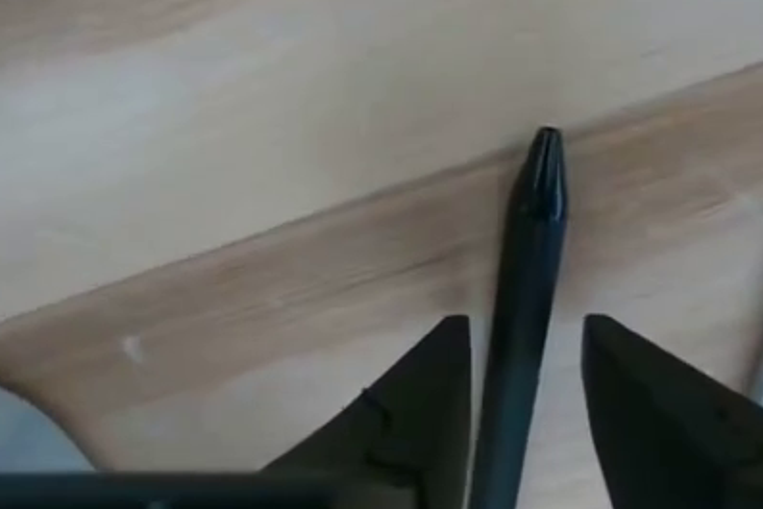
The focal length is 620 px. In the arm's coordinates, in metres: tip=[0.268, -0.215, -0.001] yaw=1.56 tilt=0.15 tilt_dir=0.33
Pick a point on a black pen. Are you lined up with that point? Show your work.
Black pen: pixel (521, 302)
Spot straight below the gripper: (527, 336)
Gap right in the image ≈ -0.001 m
Gap up in the image ≈ 0.007 m
Image right, in the arm's axes = (cos(yaw), sin(yaw)) = (cos(1.56), sin(1.56)) = (0.011, 1.000)
Image up, in the arm's axes = (-sin(yaw), cos(yaw)) = (-1.000, 0.011)
Move = gap right × image right + gap up × image up = -0.001 × (0.011, 1.000) + 0.007 × (-1.000, 0.011) = (-0.007, -0.001) m
New position = tip + move = (0.268, -0.215) + (-0.007, -0.001) = (0.261, -0.216) m
Length of the move = √((-0.007)² + (-0.001)²) = 0.007 m
Lined up (within 0.02 m)? 0.007 < 0.02, so yes
